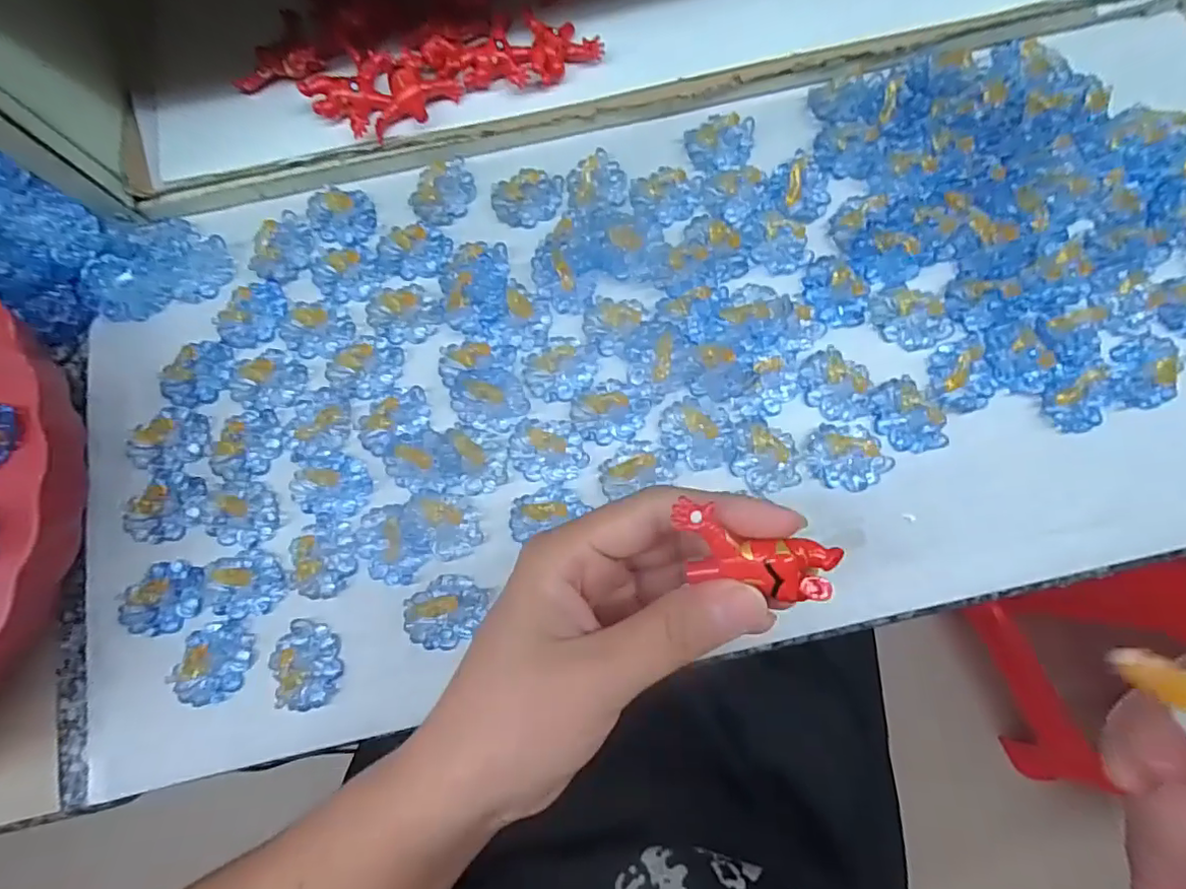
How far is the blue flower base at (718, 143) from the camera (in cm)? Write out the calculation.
Endpoints: (683, 143), (753, 143)
Actual span ≈ 3.6 cm
Span in pixels = 753 - 683 = 70 px
Focal length ≈ 570 px
Distance = focal length * actual span / span in pixels = 570 * 3.6 / 70 = 29.3 cm
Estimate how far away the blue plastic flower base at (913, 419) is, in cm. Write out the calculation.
Endpoints: (872, 414), (945, 414)
Actual span ≈ 3.5 cm
Span in pixels = 945 - 872 = 73 px
Distance = focal length * actual span / span in pixels = 570 * 3.5 / 73 = 27.3 cm
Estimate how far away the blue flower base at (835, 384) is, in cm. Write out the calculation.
Endpoints: (800, 383), (873, 383)
Actual span ≈ 3.5 cm
Span in pixels = 873 - 800 = 73 px
Distance = focal length * actual span / span in pixels = 570 * 3.5 / 73 = 27.3 cm
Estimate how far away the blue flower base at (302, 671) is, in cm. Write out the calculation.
Endpoints: (304, 619), (304, 712)
Actual span ≈ 4.2 cm
Span in pixels = 712 - 619 = 93 px
Distance = focal length * actual span / span in pixels = 570 * 4.2 / 93 = 25.7 cm
